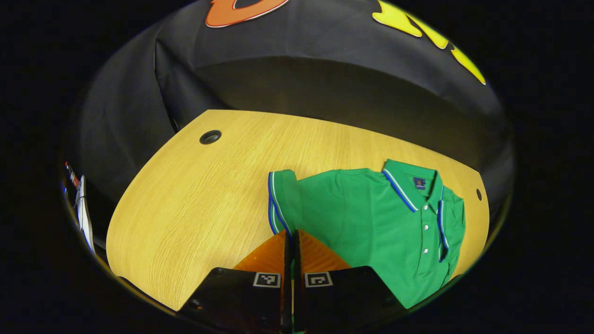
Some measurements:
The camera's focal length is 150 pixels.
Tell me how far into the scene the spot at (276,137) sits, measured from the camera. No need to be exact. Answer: 0.28m.
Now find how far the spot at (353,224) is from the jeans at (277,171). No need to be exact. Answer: I'd need a view that shows the jeans, and this one doesn't.
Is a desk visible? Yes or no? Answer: Yes.
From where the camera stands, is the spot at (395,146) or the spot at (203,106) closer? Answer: The spot at (395,146).
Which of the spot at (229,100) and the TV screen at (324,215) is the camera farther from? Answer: I'd need a view that shows the TV screen, and this one doesn't.
